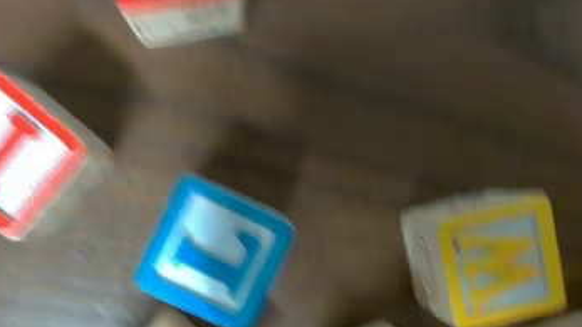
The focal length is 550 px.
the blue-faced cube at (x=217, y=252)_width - 3.1 centimeters.
